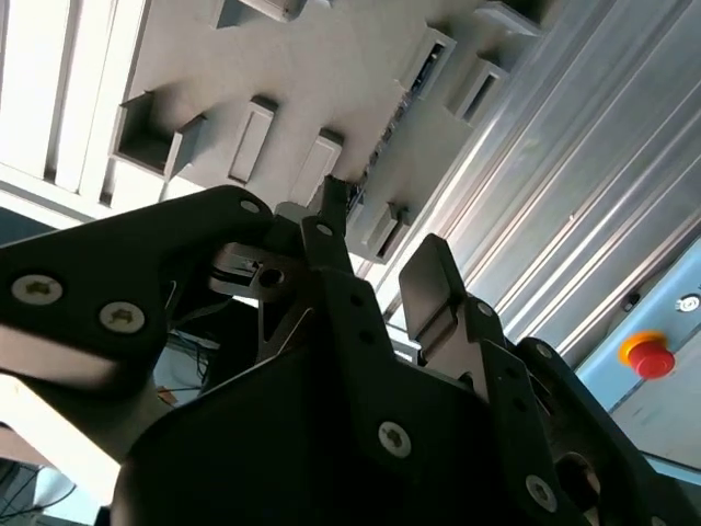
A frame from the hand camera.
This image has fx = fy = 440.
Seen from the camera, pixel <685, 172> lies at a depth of 30 centimeters.
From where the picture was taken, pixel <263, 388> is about 7 centimeters away.
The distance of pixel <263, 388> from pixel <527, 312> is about 34 centimeters.
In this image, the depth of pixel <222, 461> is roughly 6 centimeters.
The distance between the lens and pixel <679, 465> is 43 centimeters.
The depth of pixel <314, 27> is 25 centimeters.
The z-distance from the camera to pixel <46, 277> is 7 centimeters.
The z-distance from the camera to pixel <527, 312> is 37 centimeters.
